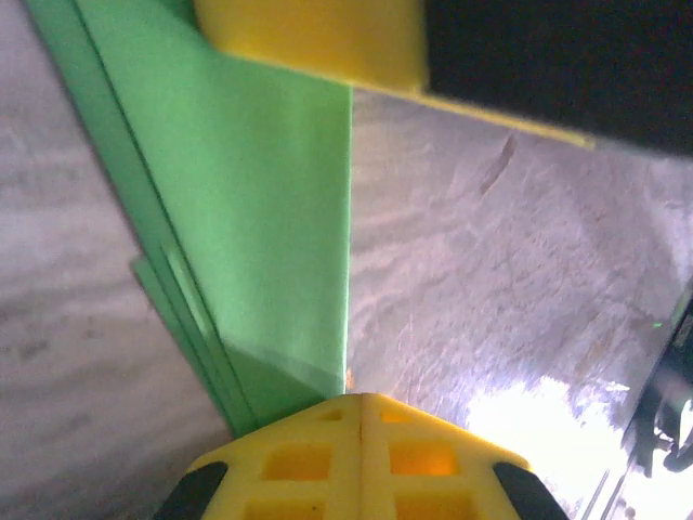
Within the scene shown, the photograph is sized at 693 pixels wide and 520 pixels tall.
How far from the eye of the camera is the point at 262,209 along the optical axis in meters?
0.074

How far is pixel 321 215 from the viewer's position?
8.3cm

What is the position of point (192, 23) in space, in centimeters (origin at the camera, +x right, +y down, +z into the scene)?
(-2.4, -3.5, 6.2)

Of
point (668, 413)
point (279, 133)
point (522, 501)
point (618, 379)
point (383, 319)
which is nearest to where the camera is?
point (522, 501)

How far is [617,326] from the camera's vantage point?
0.740 ft

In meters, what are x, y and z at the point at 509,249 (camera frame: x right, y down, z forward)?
(0.051, -0.004, 0.136)

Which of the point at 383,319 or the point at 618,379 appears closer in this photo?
the point at 383,319

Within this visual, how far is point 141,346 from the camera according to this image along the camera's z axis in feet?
0.210

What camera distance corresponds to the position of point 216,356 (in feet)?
0.236

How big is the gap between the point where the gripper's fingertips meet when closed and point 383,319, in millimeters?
23

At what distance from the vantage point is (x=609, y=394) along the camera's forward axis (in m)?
0.230

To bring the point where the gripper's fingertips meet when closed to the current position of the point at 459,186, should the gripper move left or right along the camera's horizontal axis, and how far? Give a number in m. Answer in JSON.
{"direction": "right", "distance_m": 0.027}

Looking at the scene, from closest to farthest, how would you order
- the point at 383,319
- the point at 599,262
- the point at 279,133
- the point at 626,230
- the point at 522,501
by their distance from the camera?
the point at 522,501 < the point at 279,133 < the point at 383,319 < the point at 599,262 < the point at 626,230

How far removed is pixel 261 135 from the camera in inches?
2.83

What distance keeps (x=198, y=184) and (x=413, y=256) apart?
5.6 cm

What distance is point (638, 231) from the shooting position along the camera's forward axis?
0.229 m

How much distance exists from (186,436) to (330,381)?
1.18 inches

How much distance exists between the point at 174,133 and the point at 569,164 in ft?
0.478

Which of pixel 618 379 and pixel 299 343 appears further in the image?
pixel 618 379

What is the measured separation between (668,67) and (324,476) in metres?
0.072

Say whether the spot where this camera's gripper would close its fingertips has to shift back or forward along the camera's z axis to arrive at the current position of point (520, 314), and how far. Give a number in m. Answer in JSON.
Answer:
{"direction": "forward", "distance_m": 0.054}

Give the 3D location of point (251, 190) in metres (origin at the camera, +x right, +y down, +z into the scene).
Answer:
(-0.017, -0.012, 0.072)

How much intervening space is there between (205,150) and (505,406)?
13.1 cm

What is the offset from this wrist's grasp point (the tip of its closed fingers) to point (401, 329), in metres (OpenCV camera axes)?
(0.011, -0.018, 0.012)

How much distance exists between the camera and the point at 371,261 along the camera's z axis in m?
0.095

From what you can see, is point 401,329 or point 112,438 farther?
point 401,329

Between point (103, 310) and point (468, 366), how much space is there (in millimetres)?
101
